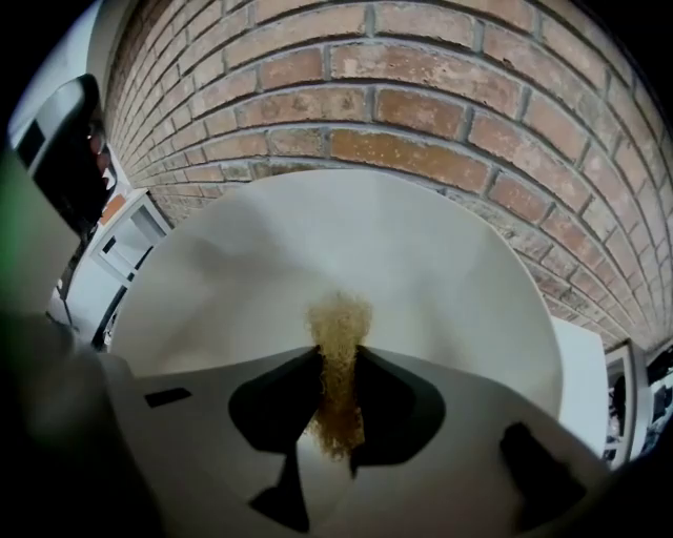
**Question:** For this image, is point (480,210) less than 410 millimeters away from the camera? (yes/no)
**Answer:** Yes

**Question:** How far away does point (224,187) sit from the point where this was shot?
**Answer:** 363 millimeters

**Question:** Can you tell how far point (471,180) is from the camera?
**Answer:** 164 millimeters

